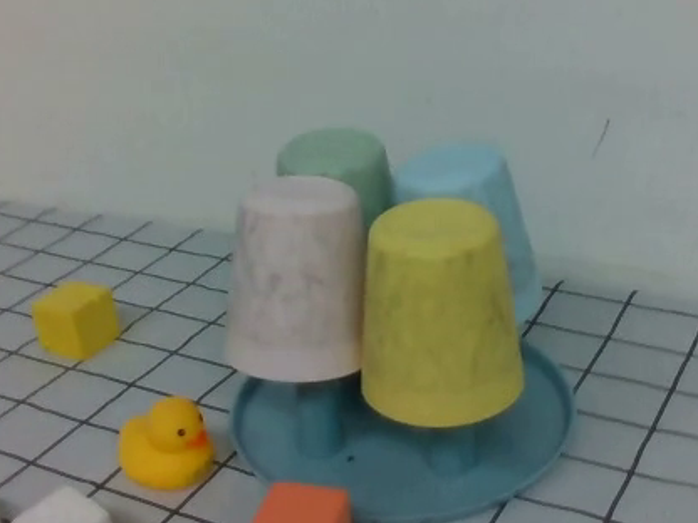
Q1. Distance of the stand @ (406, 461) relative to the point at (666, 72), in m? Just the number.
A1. 0.244

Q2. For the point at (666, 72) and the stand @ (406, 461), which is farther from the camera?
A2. point at (666, 72)

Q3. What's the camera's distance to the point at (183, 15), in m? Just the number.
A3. 0.644

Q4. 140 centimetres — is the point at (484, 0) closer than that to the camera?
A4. yes

